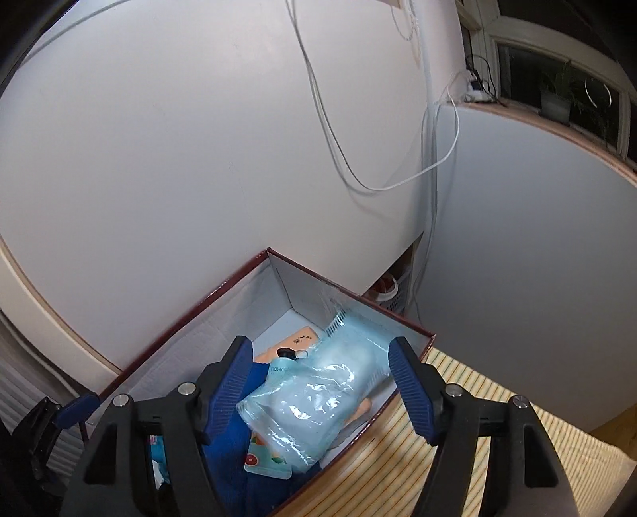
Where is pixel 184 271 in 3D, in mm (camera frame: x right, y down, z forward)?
(-123, -5, 201)

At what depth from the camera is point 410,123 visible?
13.49 inches

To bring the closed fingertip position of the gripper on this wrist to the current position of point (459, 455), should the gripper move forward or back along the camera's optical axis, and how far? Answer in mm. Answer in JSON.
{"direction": "back", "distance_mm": 85}

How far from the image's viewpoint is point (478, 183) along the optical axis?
398 millimetres

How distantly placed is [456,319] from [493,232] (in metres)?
0.325

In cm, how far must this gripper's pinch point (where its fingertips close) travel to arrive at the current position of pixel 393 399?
5.9

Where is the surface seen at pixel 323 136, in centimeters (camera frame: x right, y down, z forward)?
(0.4, -15.6, 24.1)

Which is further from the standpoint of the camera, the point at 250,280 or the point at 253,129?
the point at 250,280

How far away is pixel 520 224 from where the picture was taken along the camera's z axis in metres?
0.366

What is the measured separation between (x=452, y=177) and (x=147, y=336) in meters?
0.576

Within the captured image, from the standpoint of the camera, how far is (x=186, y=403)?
0.066 meters

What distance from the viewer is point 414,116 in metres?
0.342

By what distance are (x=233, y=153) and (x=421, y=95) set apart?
0.371 meters

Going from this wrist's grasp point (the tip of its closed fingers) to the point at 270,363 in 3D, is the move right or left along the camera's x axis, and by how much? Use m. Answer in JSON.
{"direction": "left", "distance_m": 0.044}

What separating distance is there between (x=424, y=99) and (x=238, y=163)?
38.3 cm

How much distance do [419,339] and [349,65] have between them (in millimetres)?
301

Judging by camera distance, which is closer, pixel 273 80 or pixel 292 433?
pixel 292 433

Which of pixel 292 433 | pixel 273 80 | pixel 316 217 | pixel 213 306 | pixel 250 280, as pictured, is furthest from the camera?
pixel 316 217

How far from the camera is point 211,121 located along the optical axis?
0.510ft

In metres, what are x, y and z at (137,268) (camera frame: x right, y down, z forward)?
(-0.152, -0.007, 0.165)

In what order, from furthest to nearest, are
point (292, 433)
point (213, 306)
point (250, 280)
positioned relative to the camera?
1. point (250, 280)
2. point (213, 306)
3. point (292, 433)

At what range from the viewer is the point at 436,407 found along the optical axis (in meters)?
0.066

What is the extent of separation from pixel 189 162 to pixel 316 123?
14.0 cm

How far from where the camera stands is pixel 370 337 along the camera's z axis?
207 millimetres

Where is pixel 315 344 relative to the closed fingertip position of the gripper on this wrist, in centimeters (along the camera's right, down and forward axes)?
(-0.5, 2.5, 9.0)

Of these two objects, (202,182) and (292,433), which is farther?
(202,182)

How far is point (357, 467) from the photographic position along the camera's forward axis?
0.573ft
